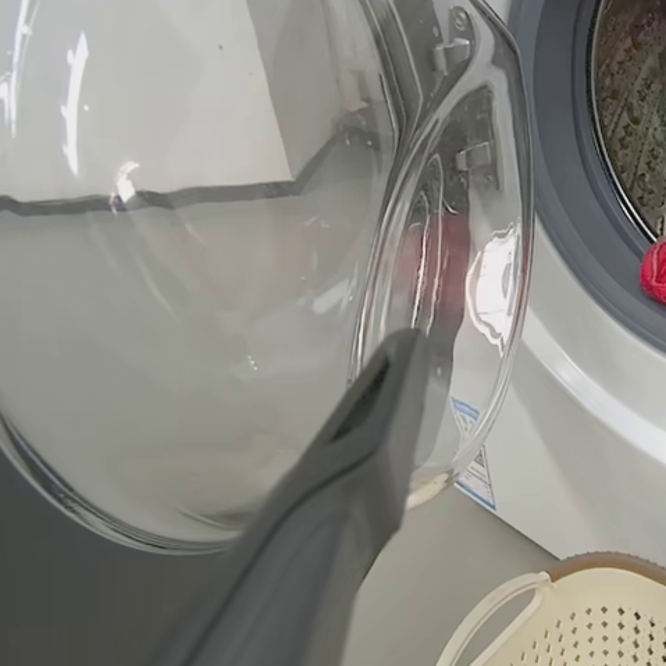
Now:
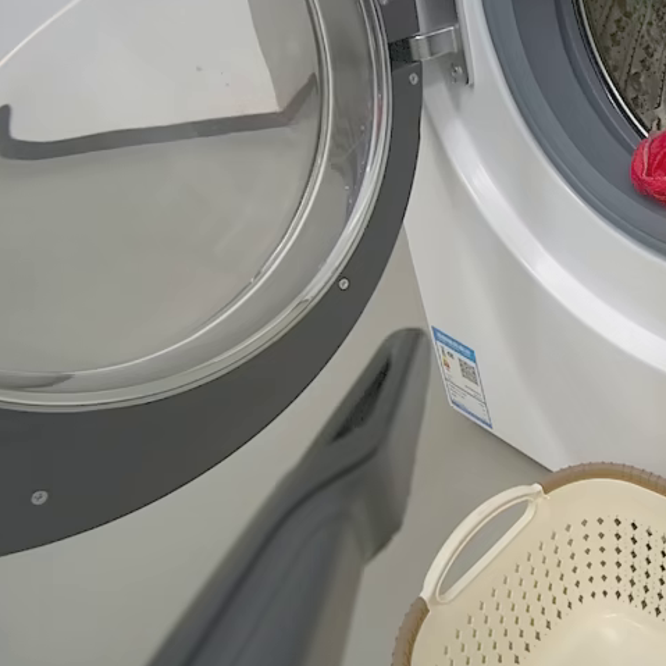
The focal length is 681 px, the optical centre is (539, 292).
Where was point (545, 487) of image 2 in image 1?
[552, 575]
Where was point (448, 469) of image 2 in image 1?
[454, 551]
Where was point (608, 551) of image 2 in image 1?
[611, 640]
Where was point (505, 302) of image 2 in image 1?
[516, 390]
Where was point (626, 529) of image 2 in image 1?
[629, 618]
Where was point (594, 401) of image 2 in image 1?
[600, 489]
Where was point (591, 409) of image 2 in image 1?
[597, 497]
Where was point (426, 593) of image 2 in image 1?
out of view
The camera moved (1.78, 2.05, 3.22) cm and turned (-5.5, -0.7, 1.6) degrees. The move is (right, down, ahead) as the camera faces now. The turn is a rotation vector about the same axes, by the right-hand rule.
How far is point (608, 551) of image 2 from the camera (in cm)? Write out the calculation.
Same point in image 1: (611, 640)
Lens distortion: small
Corrected for the turn = (611, 640) rotated by (5.5, 0.7, -1.6) degrees = (625, 559)
Parallax in x = 625 − 608 = 17 px
Pixels from centre = 625 − 539 = 86 px
Depth = (focal length × move right − pixels from centre × move ahead) / parallax = (681 × 1.78 − 86 × 3.22) / 17 = (1212.18 − 276.92) / 17 = 935.26 / 17 = 55.0 cm
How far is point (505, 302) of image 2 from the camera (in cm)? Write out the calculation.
Same point in image 1: (516, 390)
Lens distortion: small
Corrected for the turn = (516, 390) rotated by (5.5, 0.7, -1.6) degrees = (526, 324)
Parallax in y = 324 − 302 = 22 px
Pixels from centre = 324 − 292 = 32 px
Depth = (focal length × move down − pixels from centre × move ahead) / parallax = (681 × 2.05 − 32 × 3.22) / 22 = (1396.05 − 103.04) / 22 = 1293.01 / 22 = 58.8 cm
